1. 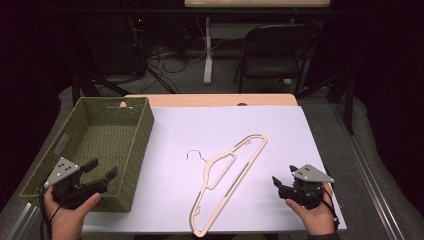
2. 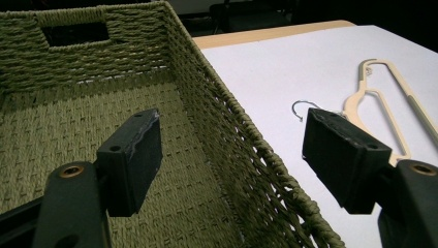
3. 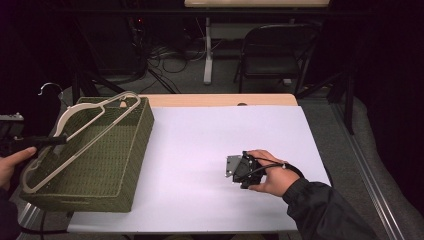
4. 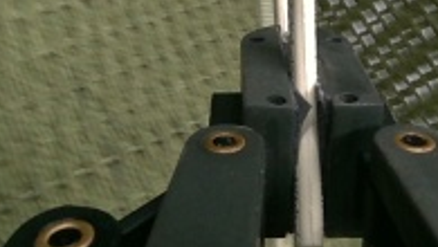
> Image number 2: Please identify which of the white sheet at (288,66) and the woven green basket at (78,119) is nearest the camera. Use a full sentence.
Between the white sheet at (288,66) and the woven green basket at (78,119), the one that comes first in depth is the woven green basket.
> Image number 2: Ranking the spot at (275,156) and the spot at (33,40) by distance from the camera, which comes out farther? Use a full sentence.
Between the spot at (275,156) and the spot at (33,40), the more distant from the lens is the spot at (33,40).
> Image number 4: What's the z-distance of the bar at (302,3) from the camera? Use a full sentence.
The bar at (302,3) is at a depth of 0.087 meters.
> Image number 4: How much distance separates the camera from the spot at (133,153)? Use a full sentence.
The distance from the camera to the spot at (133,153) is 0.269 meters.
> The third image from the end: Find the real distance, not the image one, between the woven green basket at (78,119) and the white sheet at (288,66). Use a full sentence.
Going straight from the woven green basket at (78,119) to the white sheet at (288,66) covers 0.382 meters.
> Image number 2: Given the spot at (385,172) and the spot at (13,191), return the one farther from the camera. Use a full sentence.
When the spot at (385,172) and the spot at (13,191) are compared by camera distance, the farther is the spot at (13,191).
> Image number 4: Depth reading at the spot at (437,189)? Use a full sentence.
The spot at (437,189) has a depth from the camera of 0.065 meters.
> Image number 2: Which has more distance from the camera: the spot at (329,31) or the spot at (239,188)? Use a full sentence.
Between the spot at (239,188) and the spot at (329,31), the more distant from the lens is the spot at (329,31).
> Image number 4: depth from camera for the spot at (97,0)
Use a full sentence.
The spot at (97,0) is at a depth of 0.298 meters.
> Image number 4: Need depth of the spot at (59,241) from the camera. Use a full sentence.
The depth of the spot at (59,241) is 0.066 meters.
